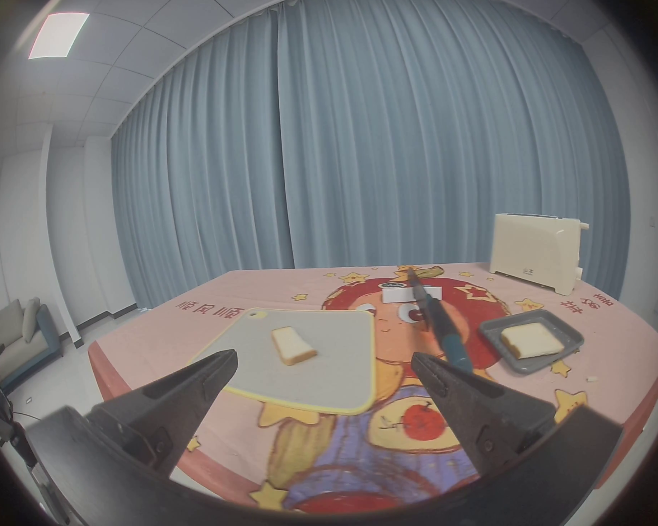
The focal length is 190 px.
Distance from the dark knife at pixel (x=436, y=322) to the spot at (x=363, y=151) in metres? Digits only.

0.986

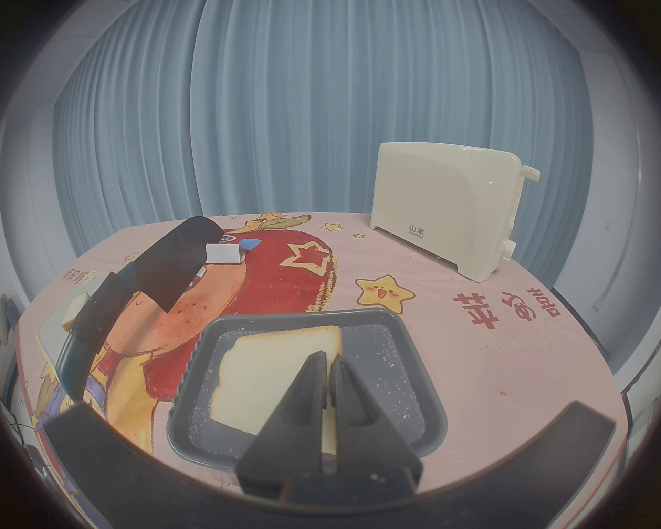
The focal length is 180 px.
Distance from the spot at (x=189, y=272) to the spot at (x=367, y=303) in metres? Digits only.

0.209

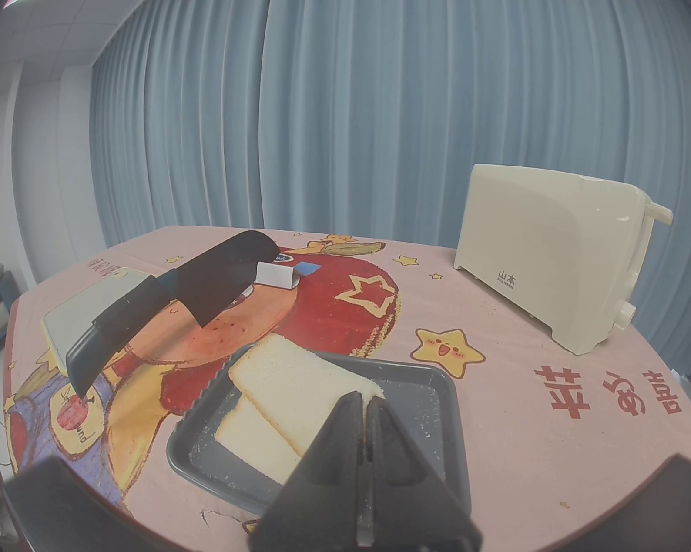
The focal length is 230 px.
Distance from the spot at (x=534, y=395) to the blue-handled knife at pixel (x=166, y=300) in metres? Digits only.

0.294

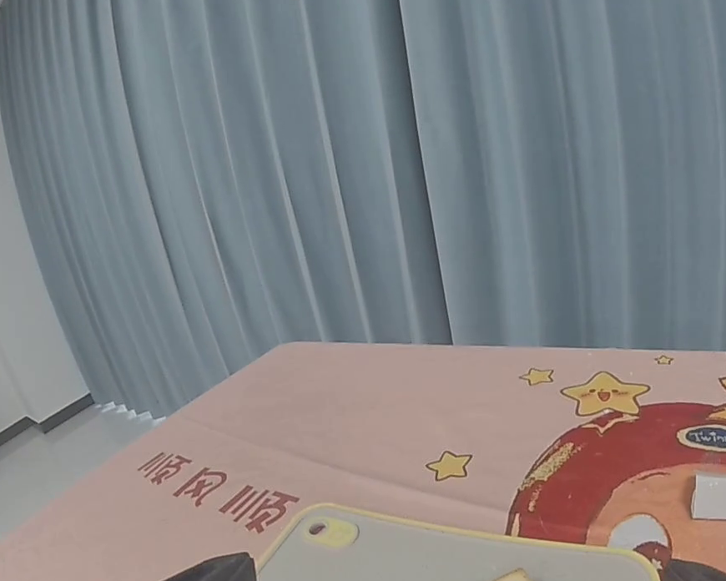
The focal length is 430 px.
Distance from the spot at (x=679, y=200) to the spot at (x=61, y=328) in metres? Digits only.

3.419

